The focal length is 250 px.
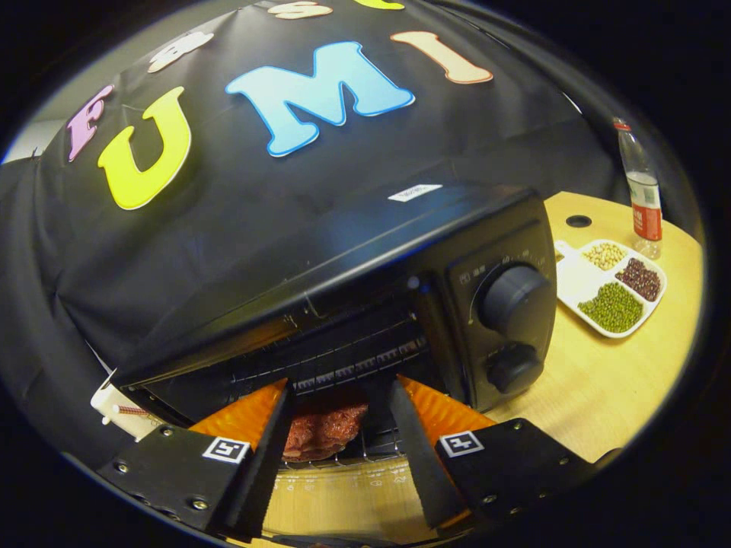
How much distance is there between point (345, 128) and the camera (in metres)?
0.388

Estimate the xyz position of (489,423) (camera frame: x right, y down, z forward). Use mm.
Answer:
(55, 69, 74)

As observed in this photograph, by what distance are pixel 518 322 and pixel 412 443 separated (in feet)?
0.240

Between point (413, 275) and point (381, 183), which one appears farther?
point (381, 183)

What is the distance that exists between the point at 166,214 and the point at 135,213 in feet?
0.364

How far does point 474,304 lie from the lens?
0.097 meters

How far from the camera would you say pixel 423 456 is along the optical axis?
0.207ft

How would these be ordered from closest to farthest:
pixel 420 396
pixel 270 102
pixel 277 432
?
pixel 277 432
pixel 420 396
pixel 270 102

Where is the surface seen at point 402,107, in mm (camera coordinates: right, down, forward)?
(87, -374, 378)

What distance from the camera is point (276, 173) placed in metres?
0.404

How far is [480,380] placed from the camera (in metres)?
0.125

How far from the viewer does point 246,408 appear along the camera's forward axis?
0.091m

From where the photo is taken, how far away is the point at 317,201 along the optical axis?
430 mm

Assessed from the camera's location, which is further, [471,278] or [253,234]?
[253,234]

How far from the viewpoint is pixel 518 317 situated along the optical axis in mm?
88

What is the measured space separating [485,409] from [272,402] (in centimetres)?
15.9

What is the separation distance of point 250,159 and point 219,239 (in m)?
0.196
